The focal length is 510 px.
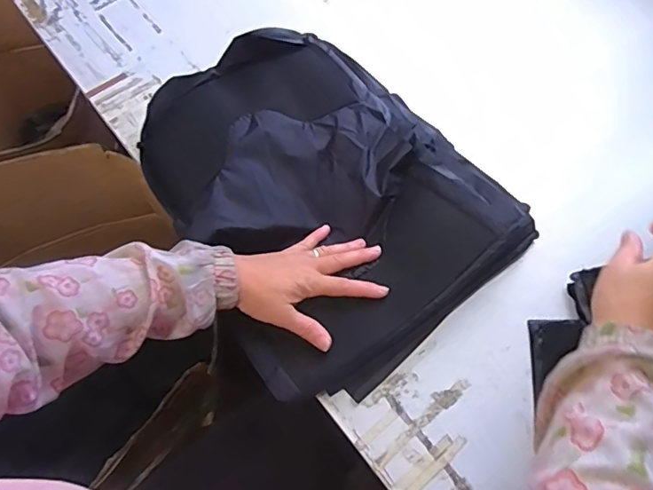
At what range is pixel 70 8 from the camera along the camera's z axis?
0.789m

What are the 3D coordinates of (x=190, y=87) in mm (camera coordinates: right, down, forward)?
(-168, -195, 633)

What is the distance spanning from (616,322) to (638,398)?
6.1cm

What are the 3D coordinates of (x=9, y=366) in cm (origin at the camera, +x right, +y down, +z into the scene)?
(-22.4, 8.5, 36.7)

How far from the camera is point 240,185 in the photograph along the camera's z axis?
578 millimetres

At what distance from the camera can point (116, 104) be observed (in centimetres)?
70.5

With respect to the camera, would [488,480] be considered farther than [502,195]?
No

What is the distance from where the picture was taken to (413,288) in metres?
0.526

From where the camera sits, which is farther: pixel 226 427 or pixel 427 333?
pixel 226 427

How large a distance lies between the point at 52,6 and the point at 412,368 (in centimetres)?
76.2

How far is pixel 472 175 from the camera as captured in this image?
57.1 cm

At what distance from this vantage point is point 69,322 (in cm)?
41.0

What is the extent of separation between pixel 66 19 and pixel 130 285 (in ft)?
1.801

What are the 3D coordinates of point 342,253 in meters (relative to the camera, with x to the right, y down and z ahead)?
(0.018, 0.009, 0.552)

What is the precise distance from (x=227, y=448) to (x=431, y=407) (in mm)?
256

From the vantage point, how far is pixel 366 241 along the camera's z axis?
1.882 feet

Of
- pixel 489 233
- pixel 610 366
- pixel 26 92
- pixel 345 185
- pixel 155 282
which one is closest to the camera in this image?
pixel 610 366

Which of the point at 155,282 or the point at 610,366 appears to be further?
the point at 155,282

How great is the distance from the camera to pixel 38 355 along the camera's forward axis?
40.6cm

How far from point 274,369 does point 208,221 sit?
17.9 centimetres

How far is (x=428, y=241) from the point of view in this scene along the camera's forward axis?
544 mm

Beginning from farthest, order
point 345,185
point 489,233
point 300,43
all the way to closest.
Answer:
point 300,43, point 345,185, point 489,233

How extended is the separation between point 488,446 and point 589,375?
0.523 feet
